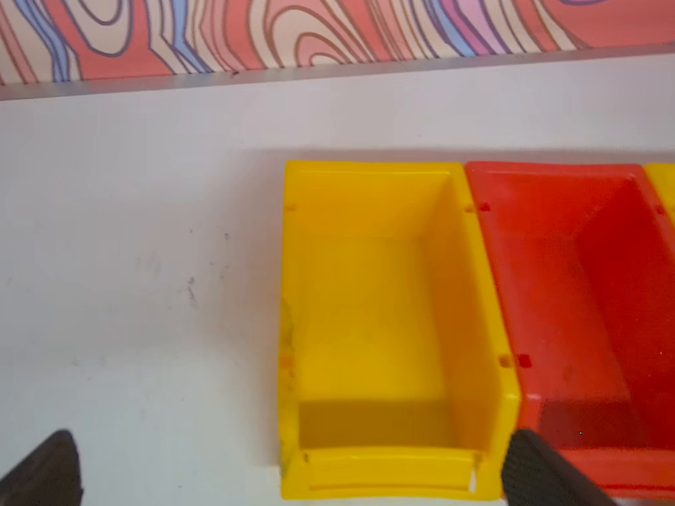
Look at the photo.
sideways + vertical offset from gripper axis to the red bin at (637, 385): 22.6cm to the right and 13.7cm down
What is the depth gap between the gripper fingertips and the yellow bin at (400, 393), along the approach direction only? 14.8cm
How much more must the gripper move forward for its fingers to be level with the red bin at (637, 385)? 14.3cm
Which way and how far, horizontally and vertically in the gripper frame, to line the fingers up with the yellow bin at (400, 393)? 7.4cm to the right and 14.7cm down
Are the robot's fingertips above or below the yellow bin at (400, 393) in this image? below
